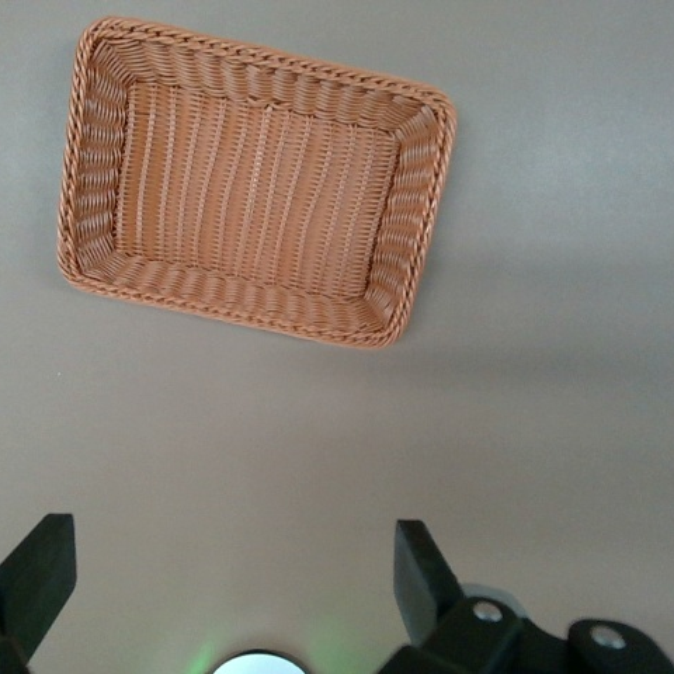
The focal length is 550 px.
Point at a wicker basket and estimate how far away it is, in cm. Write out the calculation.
Pixel: (252, 186)
Endpoints: (67, 146), (431, 223)
Size in pixels = sqrt((431 - 67)**2 + (223 - 146)**2) = 372 px
Actual size ~ 34.2 cm
Distance from the camera = focal length * actual size / size in pixels = 550 * 34.2 / 372 = 50.6 cm
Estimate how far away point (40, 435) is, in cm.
63.0
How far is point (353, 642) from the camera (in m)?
0.697
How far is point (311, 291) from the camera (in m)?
0.581
